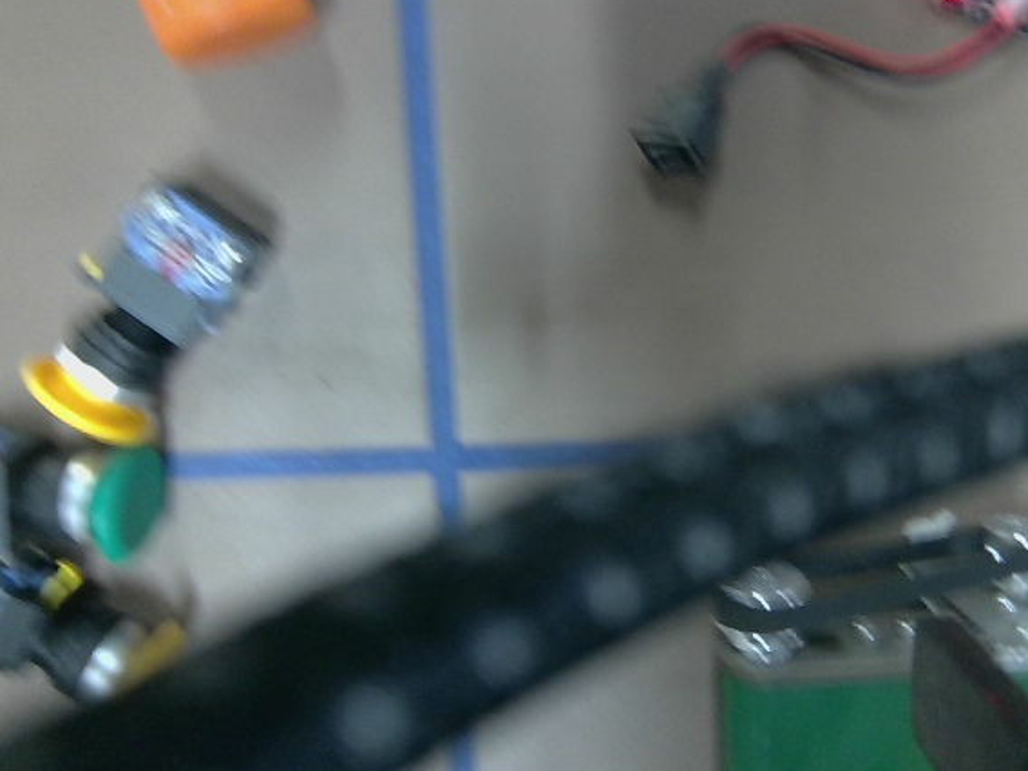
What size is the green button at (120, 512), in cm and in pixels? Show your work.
Real size ≈ 3.6 cm
Opposite edges: (102, 550), (152, 450)
Size in the image = sqrt((152 - 102)^2 + (550 - 450)^2) = 112 px
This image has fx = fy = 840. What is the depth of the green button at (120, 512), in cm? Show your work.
Depth = focal length * real size / size in the image = 840 * 3.6 / 112 = 27.0 cm
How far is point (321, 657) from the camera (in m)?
0.14
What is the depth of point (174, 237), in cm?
27.9
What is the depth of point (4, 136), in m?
0.28
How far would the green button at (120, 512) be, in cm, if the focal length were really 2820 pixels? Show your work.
Depth = focal length * real size / size in the image = 2820 * 3.6 / 112 = 90.6 cm
